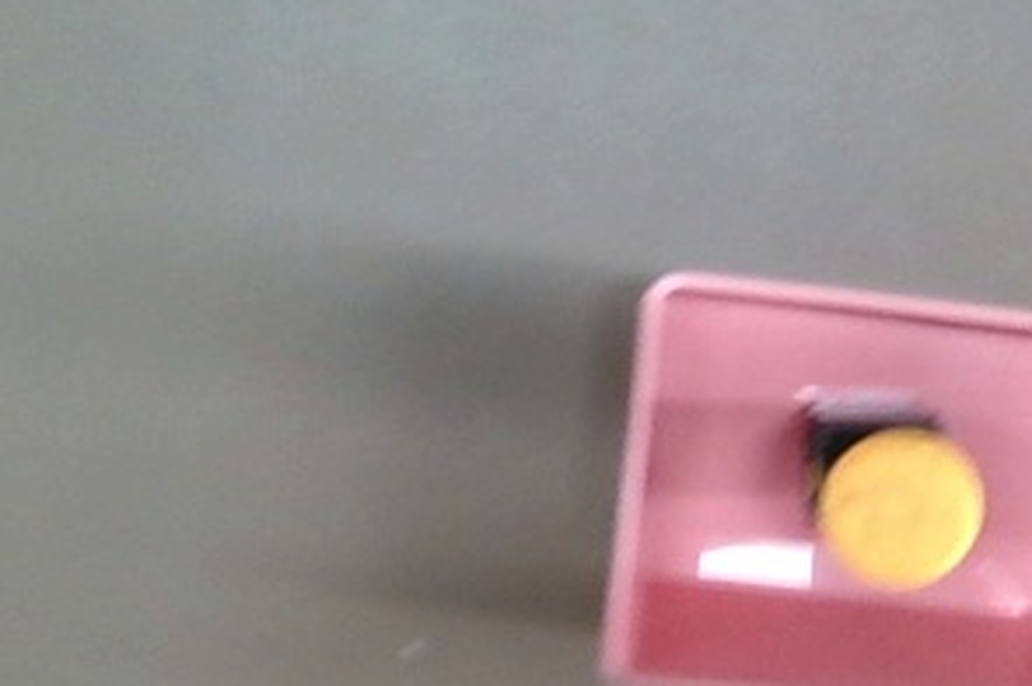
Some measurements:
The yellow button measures 41 mm across.
